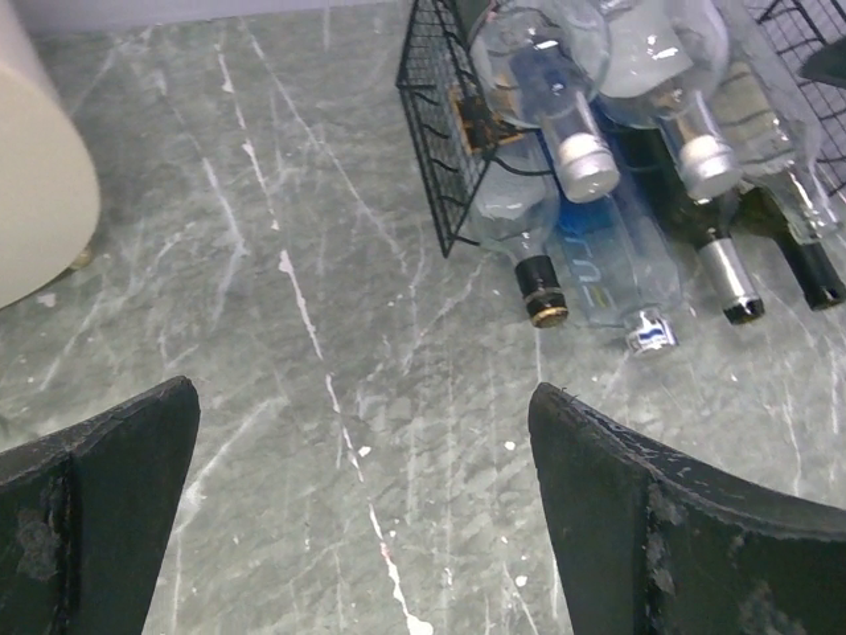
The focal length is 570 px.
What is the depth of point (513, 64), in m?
0.37
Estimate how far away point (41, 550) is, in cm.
7.9
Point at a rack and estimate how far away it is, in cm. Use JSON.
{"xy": [459, 131], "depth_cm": 41.6}
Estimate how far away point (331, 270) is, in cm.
47.0
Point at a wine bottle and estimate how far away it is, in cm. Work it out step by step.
Location: (763, 221)
Edges: (746, 194), (838, 303)
Span in pixels = √((838 − 746)² + (303 − 194)²) = 143 px
Real span ≈ 12.1 cm
Depth = focal length × real span ÷ span in pixels = 570 × 12.1 ÷ 143 = 48.2 cm
